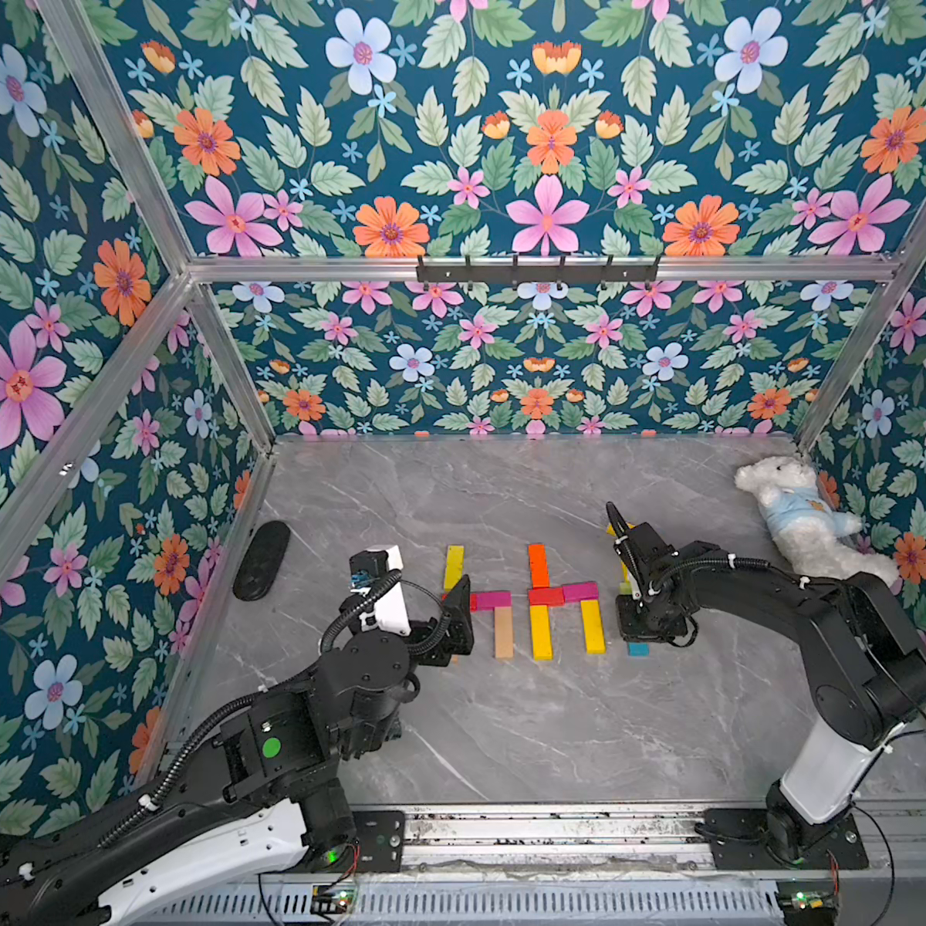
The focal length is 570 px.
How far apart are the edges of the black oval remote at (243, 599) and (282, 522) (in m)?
0.166
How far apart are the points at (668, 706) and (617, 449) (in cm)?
54.0
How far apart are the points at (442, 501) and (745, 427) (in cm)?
68.5
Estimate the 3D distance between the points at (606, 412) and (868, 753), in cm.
82.6
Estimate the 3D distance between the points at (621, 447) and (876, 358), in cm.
49.3
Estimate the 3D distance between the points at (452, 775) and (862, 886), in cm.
54.7
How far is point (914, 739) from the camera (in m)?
0.838
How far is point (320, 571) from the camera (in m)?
1.025
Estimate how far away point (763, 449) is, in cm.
121.1
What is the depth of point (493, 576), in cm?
101.9
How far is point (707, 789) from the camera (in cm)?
80.5
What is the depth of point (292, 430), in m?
1.255
